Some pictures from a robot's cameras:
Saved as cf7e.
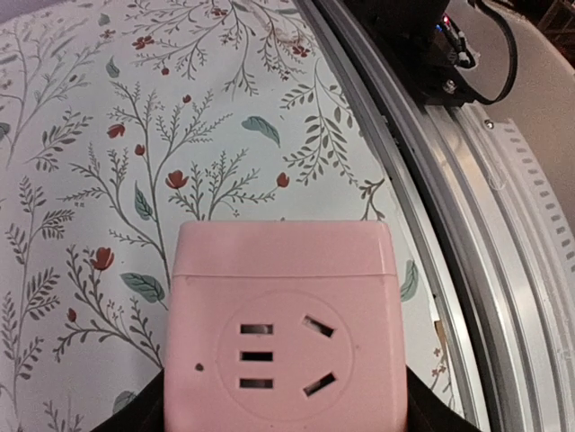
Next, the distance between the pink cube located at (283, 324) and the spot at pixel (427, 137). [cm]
18 cm

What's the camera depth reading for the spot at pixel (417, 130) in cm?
20 cm

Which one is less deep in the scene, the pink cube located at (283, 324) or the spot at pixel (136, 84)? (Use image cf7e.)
the pink cube located at (283, 324)

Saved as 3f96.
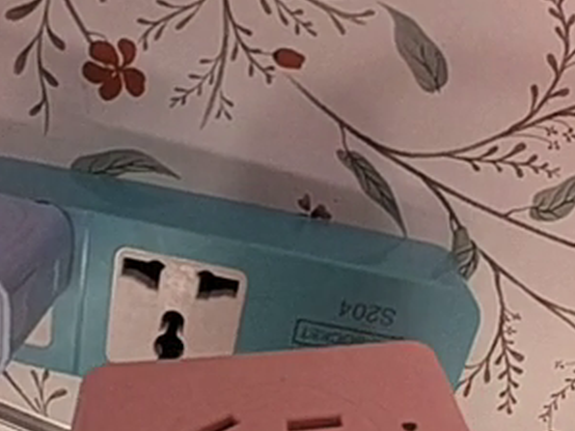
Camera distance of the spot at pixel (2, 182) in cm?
16 cm

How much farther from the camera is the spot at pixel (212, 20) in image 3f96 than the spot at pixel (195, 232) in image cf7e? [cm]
10 cm

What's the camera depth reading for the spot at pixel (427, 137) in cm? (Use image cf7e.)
20 cm

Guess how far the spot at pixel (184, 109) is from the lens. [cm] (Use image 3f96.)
18 cm

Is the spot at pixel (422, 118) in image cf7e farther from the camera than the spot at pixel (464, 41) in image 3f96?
yep

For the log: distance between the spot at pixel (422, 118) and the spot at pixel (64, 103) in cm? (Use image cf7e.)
26 cm

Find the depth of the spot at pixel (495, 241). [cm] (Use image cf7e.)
17 cm

